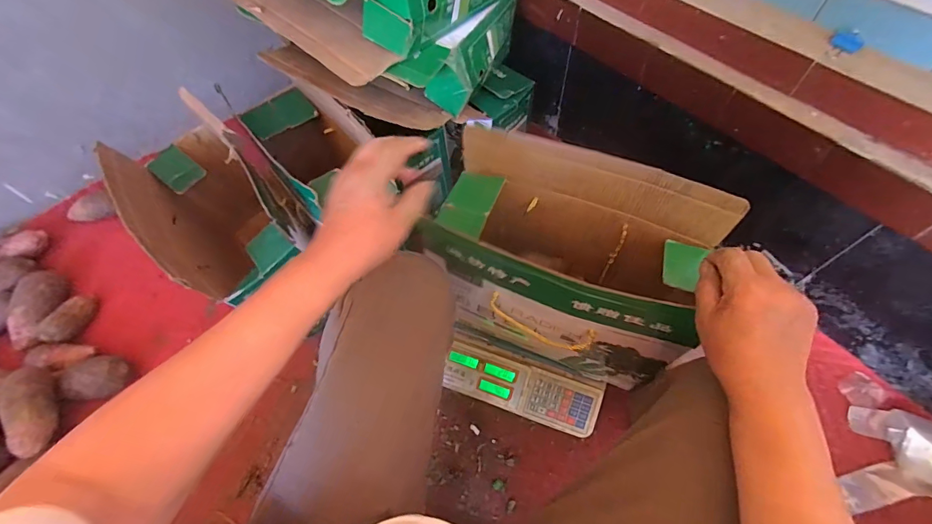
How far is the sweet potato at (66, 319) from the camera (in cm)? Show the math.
Edges: (41, 342), (95, 297)
Actual span ≈ 14.2 cm
Span in pixels = √((95 − 41)² + (342 − 297)²) = 70 px
Focal length ≈ 420 px
Depth = focal length × actual span ÷ span in pixels = 420 × 14.2 ÷ 70 = 85.2 cm
